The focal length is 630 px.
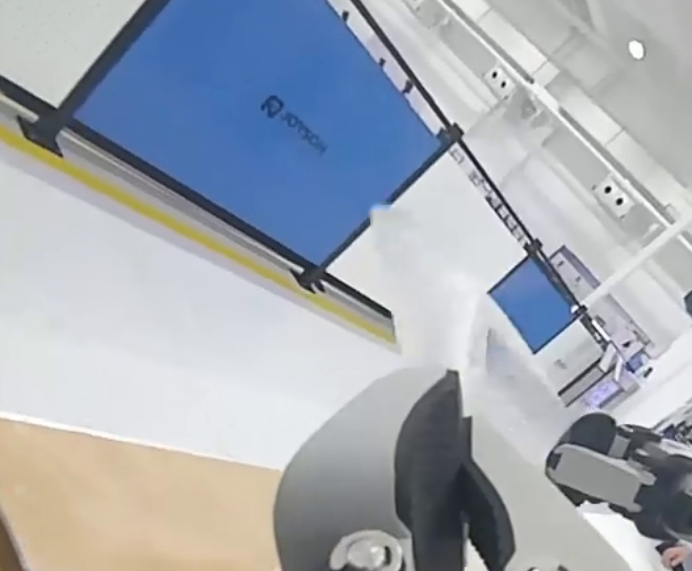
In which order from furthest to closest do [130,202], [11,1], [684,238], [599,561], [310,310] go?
[684,238]
[310,310]
[130,202]
[11,1]
[599,561]

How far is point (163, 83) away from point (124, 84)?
12.8cm

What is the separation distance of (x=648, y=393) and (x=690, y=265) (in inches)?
61.42

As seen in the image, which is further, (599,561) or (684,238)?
(684,238)

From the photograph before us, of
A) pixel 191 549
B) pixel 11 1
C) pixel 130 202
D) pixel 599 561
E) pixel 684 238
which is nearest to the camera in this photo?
pixel 599 561

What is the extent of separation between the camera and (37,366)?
1555 mm

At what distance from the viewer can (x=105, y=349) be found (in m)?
1.79

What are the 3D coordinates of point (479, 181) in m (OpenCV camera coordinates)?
(0.719, -0.554, 3.467)

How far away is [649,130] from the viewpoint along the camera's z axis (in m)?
6.61

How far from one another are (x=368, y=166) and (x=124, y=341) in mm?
1580

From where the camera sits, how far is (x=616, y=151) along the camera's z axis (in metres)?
6.83

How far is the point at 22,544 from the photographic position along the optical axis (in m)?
0.24

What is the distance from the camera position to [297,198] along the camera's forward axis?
3.03 metres

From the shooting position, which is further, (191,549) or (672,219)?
(672,219)

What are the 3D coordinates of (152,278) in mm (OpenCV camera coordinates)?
(-637, -13, 2271)

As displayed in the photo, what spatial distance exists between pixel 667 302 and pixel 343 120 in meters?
4.79

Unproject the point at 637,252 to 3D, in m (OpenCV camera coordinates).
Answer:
(3.054, -0.389, 6.435)

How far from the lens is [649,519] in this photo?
0.29m

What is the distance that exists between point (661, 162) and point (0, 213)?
20.959 ft

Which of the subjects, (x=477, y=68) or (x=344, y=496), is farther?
(x=477, y=68)

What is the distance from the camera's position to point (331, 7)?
2526 millimetres

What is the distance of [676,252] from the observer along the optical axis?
635.1 cm

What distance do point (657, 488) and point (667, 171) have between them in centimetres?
716.3
